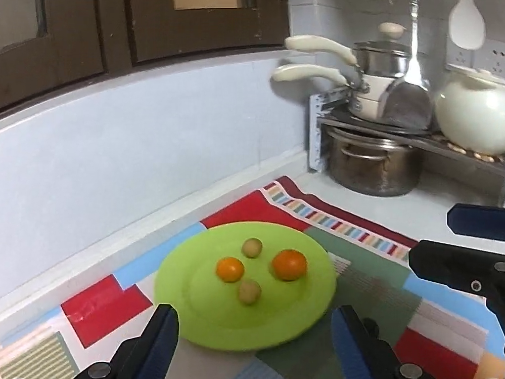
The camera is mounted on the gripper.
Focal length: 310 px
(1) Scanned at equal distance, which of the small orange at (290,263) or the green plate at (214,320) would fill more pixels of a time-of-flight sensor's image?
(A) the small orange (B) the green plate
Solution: B
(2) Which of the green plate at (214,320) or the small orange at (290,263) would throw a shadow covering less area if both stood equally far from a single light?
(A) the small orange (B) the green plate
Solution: A
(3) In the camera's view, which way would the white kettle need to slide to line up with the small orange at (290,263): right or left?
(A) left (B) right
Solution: A
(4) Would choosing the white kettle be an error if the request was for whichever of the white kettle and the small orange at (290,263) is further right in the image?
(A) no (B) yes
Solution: A
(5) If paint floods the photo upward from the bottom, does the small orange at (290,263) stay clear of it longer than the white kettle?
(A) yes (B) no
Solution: B
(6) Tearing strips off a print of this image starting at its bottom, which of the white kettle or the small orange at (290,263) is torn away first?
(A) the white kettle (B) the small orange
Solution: B
